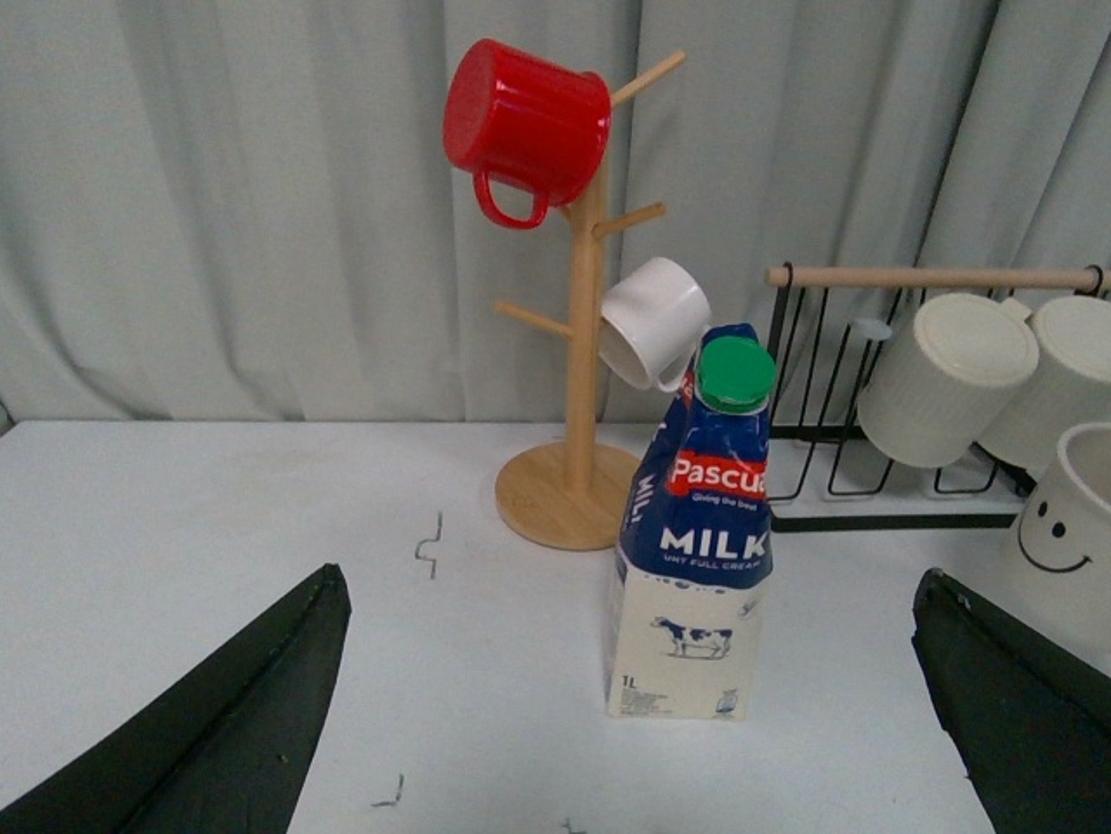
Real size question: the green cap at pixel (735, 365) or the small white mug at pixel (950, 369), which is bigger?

small white mug

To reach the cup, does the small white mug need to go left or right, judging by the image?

left

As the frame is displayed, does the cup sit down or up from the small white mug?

up

